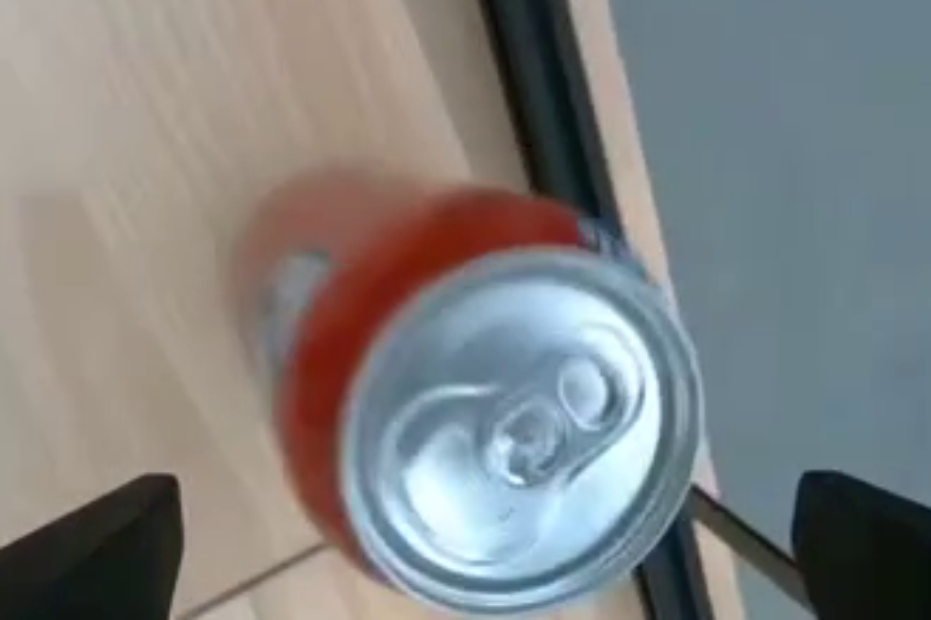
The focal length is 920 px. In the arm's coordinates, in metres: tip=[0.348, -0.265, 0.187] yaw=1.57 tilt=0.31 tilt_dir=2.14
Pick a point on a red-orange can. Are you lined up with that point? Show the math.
Red-orange can: at (465, 338)
Going straight down, the gripper lands at: (450, 451)
Gap right in the picture ≈ 0.001 m
Gap up in the picture ≈ 0.016 m
Picture right, in the arm's axes = (cos(yaw), sin(yaw)) = (cos(1.57), sin(1.57)) = (0.001, 1.000)
Picture up, in the arm's axes = (-sin(yaw), cos(yaw)) = (-1.000, 0.001)
Move = gap right * picture right + gap up * picture up = 0.001 * (0.001, 1.000) + 0.016 * (-1.000, 0.001) = (-0.016, 0.001) m
New position = tip + move = (0.348, -0.265) + (-0.016, 0.001) = (0.332, -0.264) m
Distance to move = sqrt((-0.016)^2 + 0.001^2) = 0.016 m
Lined up (within 0.02 m)? 0.016 < 0.02, so yes
